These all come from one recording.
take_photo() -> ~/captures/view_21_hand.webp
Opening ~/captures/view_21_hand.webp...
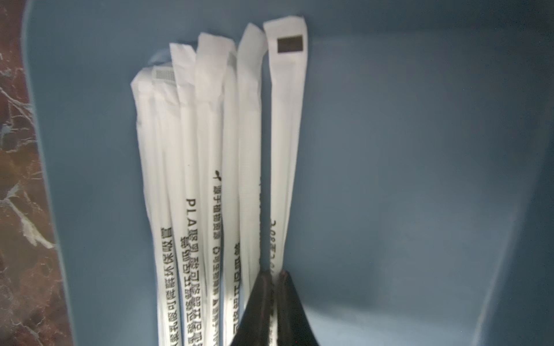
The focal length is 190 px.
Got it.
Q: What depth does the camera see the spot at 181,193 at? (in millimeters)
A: 101 mm.
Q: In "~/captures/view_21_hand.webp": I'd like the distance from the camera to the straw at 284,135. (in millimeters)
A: 82 mm.
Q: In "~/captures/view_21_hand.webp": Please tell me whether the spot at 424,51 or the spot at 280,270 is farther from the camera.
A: The spot at 280,270.
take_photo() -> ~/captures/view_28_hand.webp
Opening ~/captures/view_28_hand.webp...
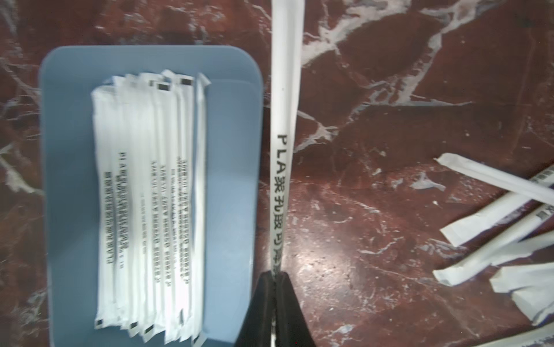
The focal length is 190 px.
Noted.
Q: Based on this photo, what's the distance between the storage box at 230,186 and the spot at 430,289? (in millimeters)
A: 196 mm.
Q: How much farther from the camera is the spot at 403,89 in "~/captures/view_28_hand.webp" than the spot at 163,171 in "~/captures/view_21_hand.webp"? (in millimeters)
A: 61 mm.
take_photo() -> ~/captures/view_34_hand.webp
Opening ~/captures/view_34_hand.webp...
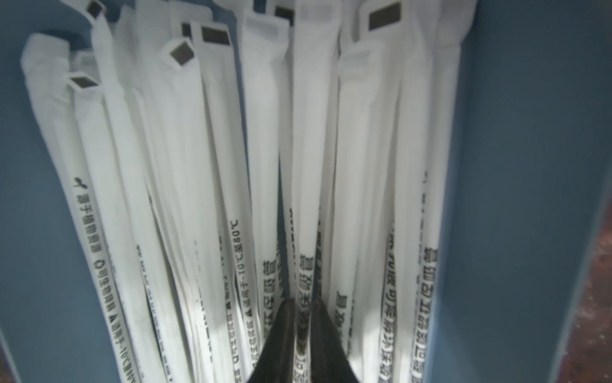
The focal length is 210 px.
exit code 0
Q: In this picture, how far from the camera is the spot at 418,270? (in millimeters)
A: 84 mm.
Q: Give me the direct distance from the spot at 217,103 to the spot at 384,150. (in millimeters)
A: 64 mm.
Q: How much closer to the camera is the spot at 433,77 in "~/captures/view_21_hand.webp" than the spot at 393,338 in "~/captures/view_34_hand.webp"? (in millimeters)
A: 21 mm.
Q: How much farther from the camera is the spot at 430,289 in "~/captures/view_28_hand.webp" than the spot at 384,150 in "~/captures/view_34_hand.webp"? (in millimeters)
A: 90 mm.
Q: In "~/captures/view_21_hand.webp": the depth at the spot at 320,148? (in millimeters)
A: 87 mm.
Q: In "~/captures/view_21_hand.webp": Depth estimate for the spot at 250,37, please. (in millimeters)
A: 75 mm.
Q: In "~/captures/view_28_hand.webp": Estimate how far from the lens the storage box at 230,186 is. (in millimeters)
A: 186 mm.
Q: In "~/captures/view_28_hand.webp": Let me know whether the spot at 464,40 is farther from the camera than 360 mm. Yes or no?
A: No.
